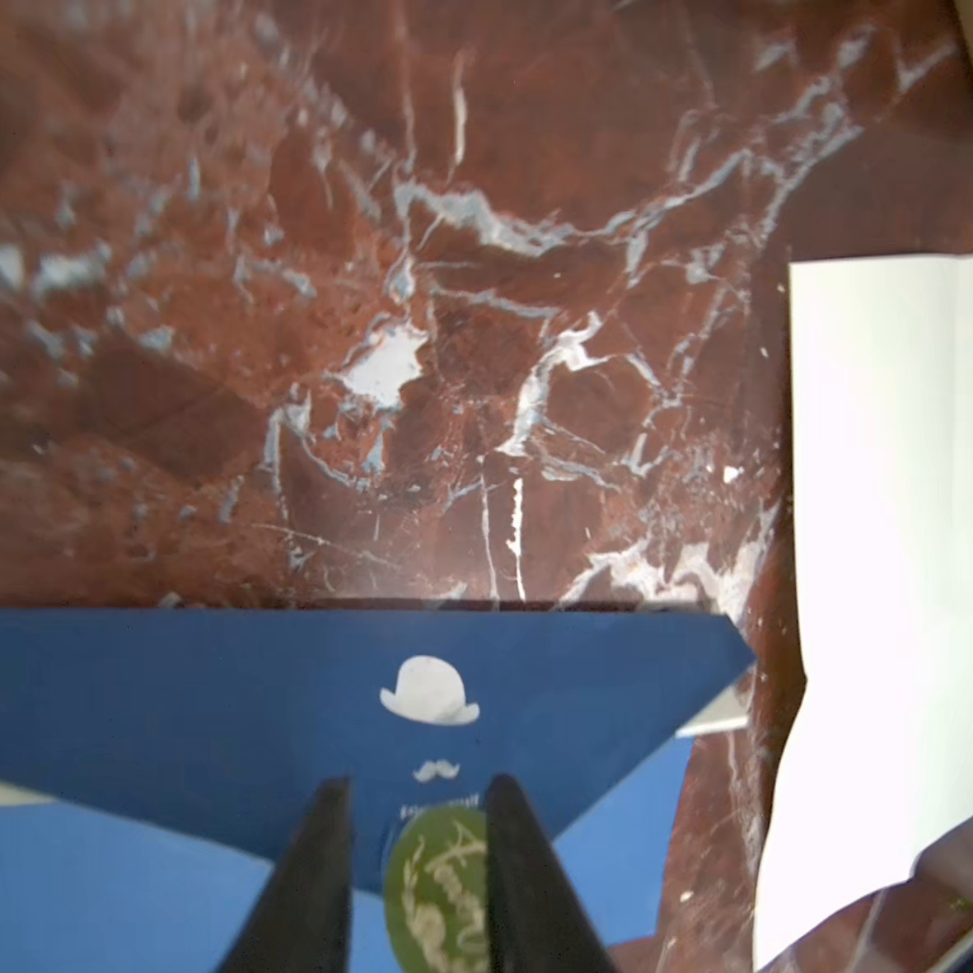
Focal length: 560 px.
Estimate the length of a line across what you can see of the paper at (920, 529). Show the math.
Actual size ~ 25.6 cm
Edge pixels: (901, 879), (936, 256)
Size in pixels = sqrt((936 - 901)**2 + (879 - 256)**2) = 624 px
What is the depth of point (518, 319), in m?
0.14
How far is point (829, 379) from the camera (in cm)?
18.3
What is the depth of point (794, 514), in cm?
19.0
